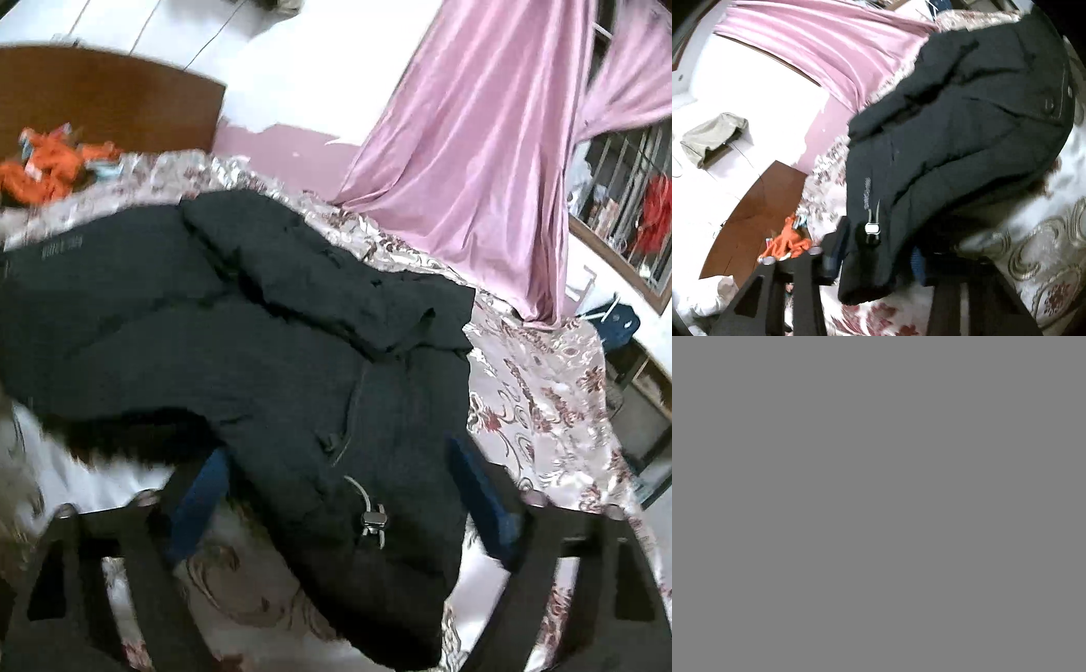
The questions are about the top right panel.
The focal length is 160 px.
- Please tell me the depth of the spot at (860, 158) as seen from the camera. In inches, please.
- 11.3 inches
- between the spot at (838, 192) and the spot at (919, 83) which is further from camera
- the spot at (838, 192)
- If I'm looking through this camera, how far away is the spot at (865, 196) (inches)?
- 8.1 inches
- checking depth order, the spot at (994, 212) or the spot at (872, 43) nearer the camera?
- the spot at (994, 212)
